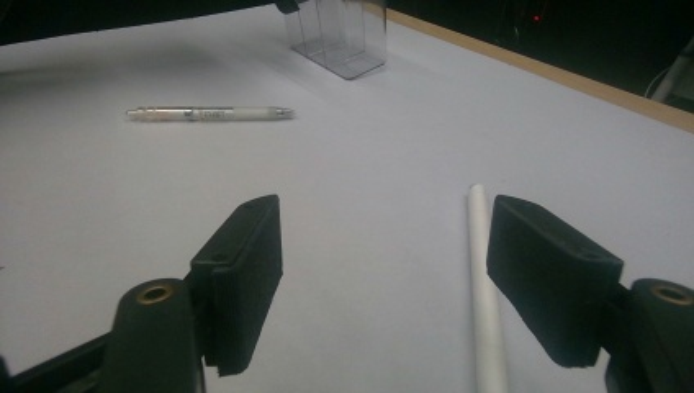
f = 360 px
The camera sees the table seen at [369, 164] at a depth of 0.279 m.
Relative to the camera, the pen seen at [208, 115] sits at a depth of 0.320 m.
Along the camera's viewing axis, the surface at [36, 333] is 0.170 m out.
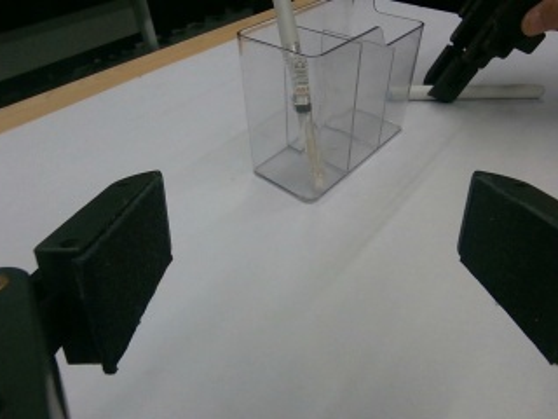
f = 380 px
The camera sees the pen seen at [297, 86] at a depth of 0.208 m.
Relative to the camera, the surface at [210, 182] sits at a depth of 0.284 m.
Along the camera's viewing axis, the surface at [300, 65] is 0.198 m out.
